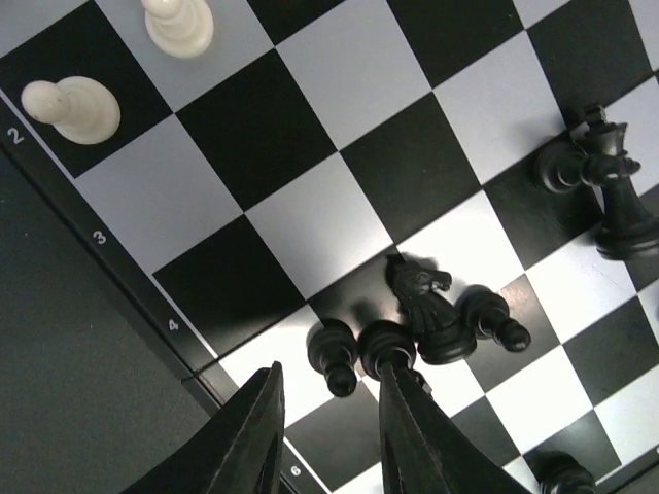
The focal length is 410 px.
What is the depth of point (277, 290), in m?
0.120
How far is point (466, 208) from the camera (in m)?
0.122
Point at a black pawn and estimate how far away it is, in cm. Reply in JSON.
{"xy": [333, 344], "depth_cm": 11.9}
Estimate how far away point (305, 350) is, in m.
0.125
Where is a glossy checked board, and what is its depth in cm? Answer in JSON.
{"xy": [340, 136], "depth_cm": 11.2}
